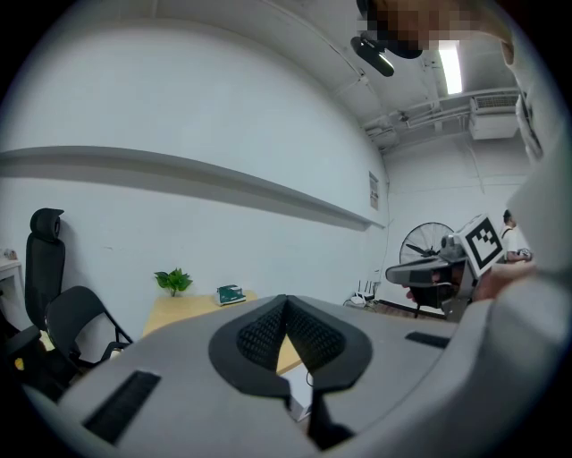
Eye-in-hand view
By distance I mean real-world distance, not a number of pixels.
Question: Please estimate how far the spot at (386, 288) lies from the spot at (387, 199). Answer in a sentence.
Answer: That's roughly 1.77 m.

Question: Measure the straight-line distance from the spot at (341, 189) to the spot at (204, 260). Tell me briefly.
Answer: Roughly 1.38 m.

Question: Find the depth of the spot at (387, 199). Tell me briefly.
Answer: Looks like 2.36 m.

